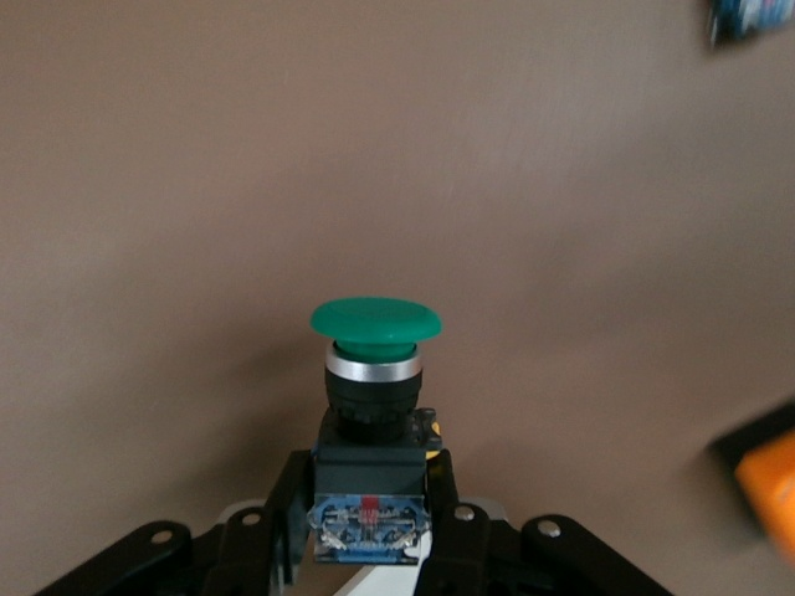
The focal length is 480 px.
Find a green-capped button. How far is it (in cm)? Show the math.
Location: (377, 329)
Edges: (314, 329), (440, 329)
Apparent span = 440 - 314 = 126 px
True span ≈ 3.6 cm
Distance = focal length · true span / apparent span = 480 · 3.6 / 126 = 13.7 cm
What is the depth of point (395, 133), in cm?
31.3
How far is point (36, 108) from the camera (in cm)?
31.2
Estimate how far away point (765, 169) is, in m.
0.31
